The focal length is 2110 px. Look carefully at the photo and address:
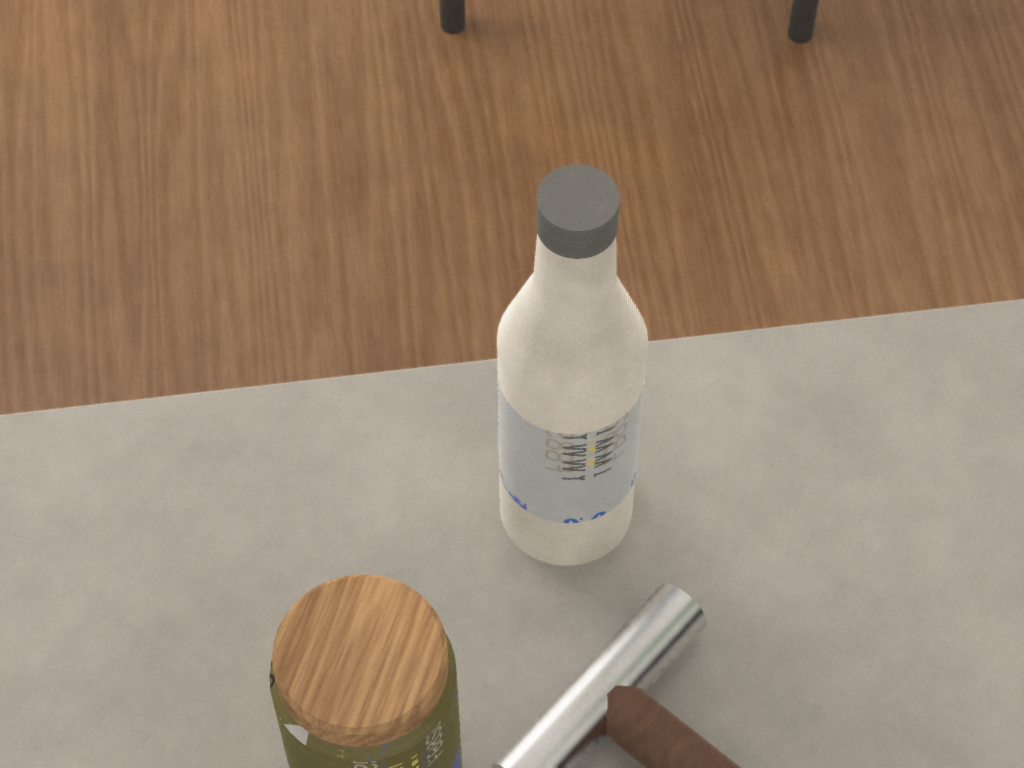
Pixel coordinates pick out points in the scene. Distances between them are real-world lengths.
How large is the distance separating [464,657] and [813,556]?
0.533ft

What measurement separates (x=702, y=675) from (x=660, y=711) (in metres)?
0.041

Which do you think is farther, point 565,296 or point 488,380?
point 488,380

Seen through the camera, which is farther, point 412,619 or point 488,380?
point 488,380

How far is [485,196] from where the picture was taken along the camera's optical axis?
7.181 ft

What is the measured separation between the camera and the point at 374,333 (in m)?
2.099

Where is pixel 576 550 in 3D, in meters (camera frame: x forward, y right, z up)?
(0.926, 0.028, -0.073)

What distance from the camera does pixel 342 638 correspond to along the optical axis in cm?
76.0

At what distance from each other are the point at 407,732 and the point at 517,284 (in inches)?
54.92

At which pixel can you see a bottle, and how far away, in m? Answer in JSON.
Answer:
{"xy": [571, 380], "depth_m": 0.814}

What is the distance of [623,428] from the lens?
854mm

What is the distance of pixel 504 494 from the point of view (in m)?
0.921

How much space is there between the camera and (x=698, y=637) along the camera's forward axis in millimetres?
919

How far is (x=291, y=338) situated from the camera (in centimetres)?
209.6

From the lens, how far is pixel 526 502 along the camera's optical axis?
2.957 feet

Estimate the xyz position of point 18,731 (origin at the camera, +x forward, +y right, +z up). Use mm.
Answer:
(897, -210, -148)

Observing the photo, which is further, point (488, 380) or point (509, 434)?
point (488, 380)

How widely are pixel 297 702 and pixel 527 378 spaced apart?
16.0cm
